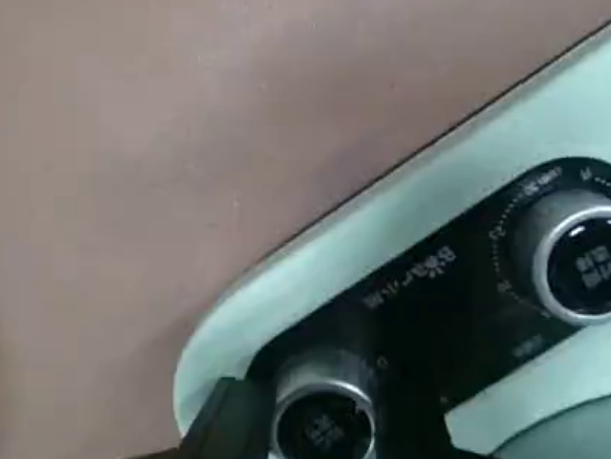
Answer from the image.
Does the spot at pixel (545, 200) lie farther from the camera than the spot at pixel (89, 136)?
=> No.
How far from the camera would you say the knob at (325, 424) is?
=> About 0.153 m.
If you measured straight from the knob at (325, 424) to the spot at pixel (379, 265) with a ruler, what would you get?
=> About 0.046 m.
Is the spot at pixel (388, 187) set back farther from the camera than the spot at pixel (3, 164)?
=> No.
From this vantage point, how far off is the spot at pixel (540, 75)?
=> About 0.159 m.
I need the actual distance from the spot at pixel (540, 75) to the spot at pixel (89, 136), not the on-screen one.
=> About 0.157 m.
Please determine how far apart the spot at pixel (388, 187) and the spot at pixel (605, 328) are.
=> About 0.078 m.
